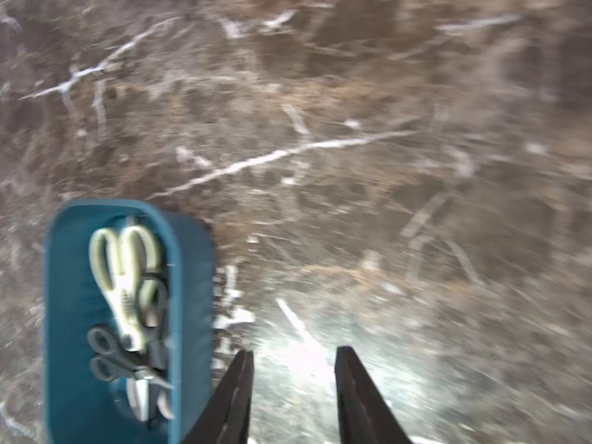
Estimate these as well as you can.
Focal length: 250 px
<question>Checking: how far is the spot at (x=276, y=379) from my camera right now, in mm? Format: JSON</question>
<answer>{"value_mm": 233}</answer>
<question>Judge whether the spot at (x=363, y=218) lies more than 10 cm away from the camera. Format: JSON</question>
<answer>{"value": true}</answer>
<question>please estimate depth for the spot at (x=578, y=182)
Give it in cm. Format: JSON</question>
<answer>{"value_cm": 16.9}</answer>
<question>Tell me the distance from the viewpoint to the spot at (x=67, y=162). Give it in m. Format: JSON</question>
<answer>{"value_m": 0.318}</answer>
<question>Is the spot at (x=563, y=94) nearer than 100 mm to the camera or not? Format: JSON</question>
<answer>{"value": false}</answer>
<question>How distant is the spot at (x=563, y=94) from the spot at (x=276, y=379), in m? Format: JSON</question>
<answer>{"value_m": 0.299}</answer>
